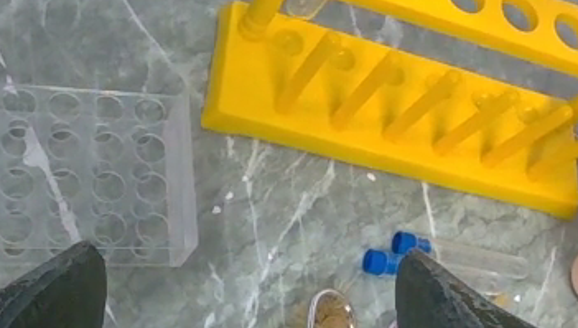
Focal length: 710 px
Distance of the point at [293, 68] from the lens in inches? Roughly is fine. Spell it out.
fifteen inches
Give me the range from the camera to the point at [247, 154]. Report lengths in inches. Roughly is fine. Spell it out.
fifteen inches
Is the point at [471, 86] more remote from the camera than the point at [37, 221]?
yes
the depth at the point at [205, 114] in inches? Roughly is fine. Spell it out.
fifteen inches
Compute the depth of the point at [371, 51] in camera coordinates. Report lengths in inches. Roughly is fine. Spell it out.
sixteen inches
